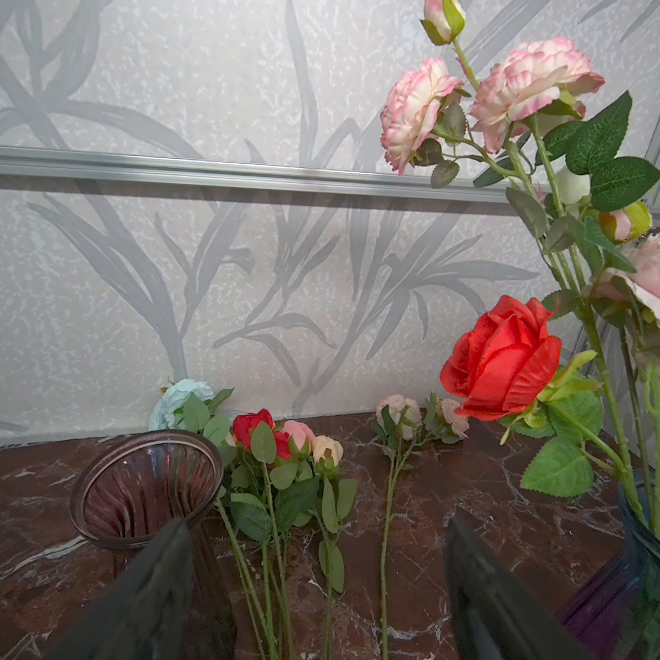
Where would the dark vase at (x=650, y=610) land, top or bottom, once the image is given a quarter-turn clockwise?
bottom
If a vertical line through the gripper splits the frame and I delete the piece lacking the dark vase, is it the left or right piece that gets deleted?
left
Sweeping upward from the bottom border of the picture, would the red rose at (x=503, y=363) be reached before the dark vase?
no
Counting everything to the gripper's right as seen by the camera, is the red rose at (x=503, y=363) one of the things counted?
yes
